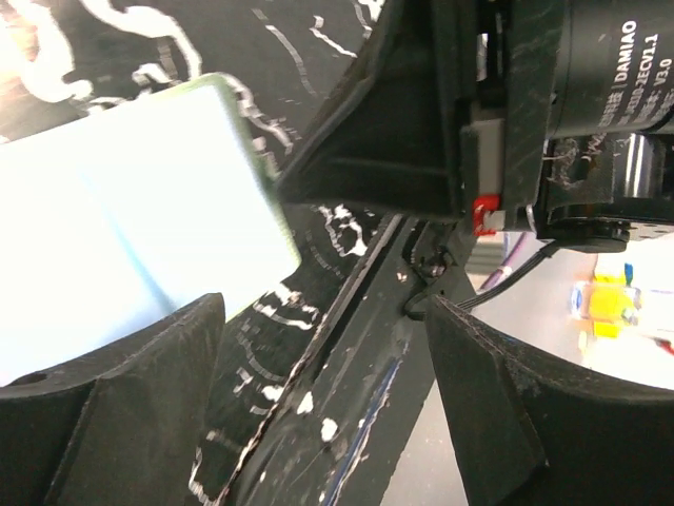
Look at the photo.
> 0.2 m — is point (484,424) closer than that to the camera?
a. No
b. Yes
b.
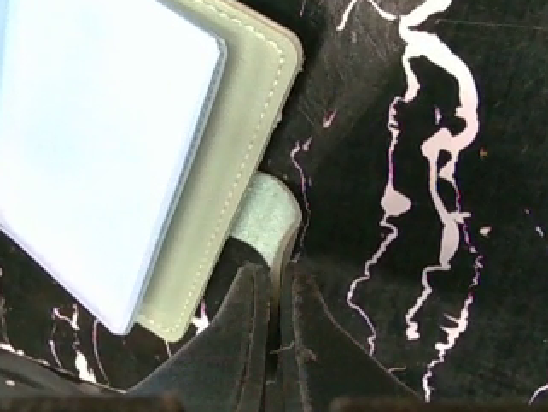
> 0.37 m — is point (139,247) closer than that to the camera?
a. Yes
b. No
a.
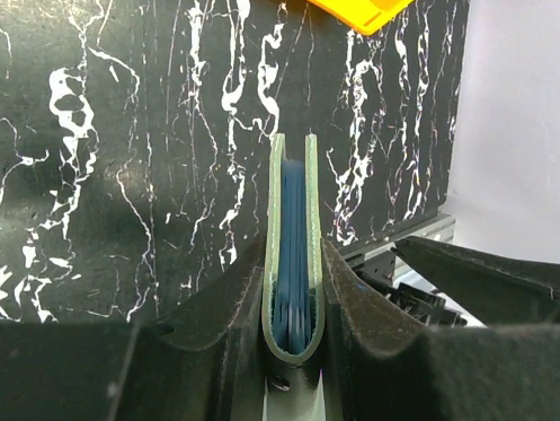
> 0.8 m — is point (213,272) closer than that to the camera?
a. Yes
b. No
a.
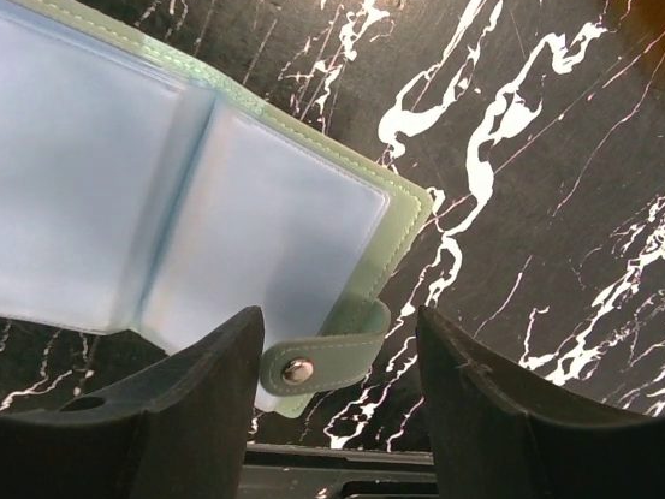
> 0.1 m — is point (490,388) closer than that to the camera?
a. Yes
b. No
a.
